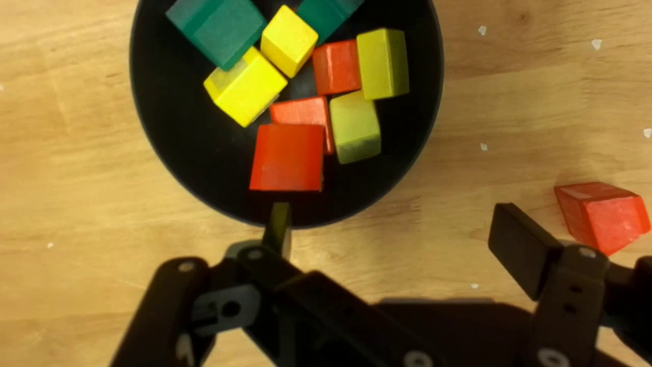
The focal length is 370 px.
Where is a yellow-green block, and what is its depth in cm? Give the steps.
Position in the image: (382, 63)
Opposite edges: (379, 29), (386, 97)
Apparent size = sqrt((386 - 379)**2 + (97 - 29)**2) = 68 px
True size ~ 3.7 cm
Distance from the camera = focal length * true size / apparent size = 370 * 3.7 / 68 = 20.1 cm
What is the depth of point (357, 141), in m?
0.228
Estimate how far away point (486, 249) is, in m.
0.281
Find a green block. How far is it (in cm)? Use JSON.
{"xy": [229, 33], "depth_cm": 21.7}
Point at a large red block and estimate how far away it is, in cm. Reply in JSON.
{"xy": [287, 158], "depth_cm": 22.0}
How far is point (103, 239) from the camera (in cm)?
31.0
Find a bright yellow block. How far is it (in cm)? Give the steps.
Position in the image: (289, 41)
Opposite edges: (267, 25), (308, 58)
Apparent size = sqrt((308 - 267)**2 + (58 - 25)**2) = 53 px
True size ~ 3.0 cm
Distance from the camera = focal length * true size / apparent size = 370 * 3.0 / 53 = 20.9 cm
